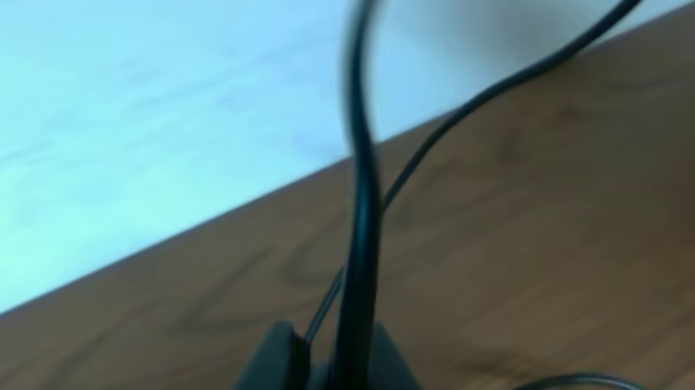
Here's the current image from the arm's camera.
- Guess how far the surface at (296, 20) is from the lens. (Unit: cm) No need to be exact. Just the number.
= 47
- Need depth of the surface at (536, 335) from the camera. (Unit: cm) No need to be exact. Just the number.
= 43
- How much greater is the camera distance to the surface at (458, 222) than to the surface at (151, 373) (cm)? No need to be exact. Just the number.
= 7
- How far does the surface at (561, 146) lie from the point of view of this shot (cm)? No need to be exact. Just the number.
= 57
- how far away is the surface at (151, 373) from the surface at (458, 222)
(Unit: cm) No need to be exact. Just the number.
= 28
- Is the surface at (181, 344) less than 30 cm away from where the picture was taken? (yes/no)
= No
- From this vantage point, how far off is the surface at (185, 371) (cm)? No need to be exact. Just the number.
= 44
